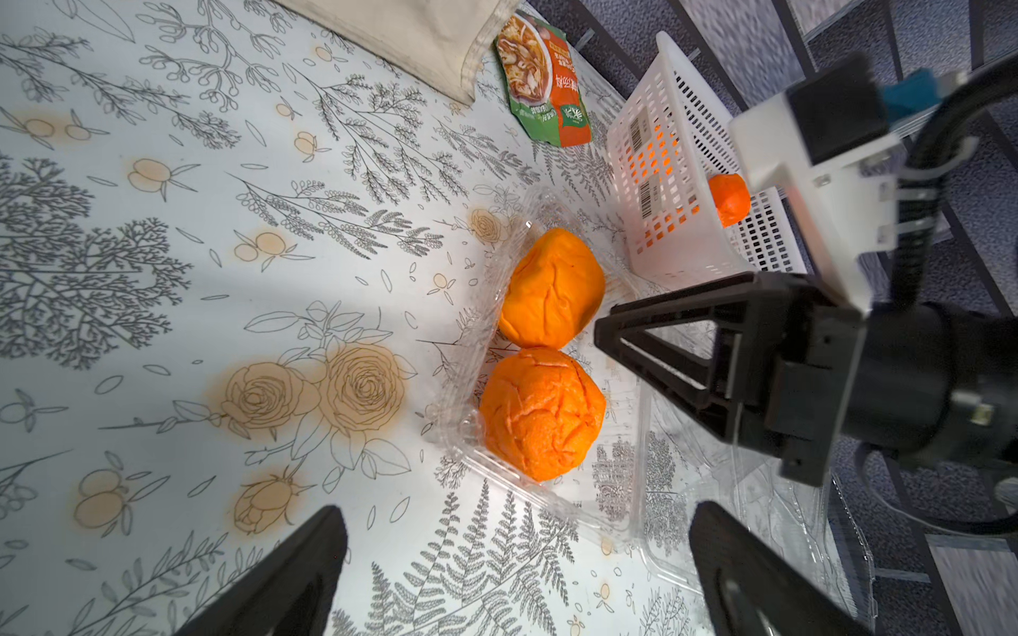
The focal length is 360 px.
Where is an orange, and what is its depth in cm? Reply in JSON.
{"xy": [542, 400], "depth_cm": 17.9}
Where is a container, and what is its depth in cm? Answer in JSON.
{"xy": [591, 495], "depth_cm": 25.4}
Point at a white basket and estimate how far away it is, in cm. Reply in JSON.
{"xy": [669, 144], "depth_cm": 33.0}
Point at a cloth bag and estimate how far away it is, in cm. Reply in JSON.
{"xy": [432, 36], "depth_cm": 26.3}
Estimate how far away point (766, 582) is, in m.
0.068
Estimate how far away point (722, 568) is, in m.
0.082
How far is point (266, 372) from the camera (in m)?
0.152
